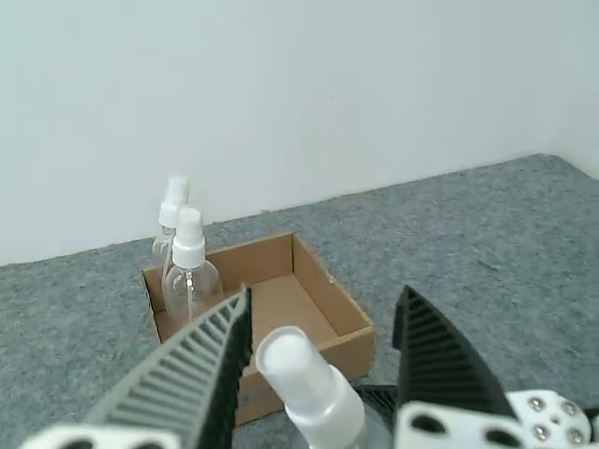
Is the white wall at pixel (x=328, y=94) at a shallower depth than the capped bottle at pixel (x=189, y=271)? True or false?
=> False.
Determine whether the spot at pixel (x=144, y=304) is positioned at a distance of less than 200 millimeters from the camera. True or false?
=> False.
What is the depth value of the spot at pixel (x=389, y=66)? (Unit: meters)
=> About 0.562 meters.
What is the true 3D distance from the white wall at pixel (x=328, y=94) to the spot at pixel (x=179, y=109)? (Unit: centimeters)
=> About 18.9 centimeters.
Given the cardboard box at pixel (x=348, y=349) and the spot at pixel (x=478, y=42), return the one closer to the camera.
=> The cardboard box at pixel (x=348, y=349).
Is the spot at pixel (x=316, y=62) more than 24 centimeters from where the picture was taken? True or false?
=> True.
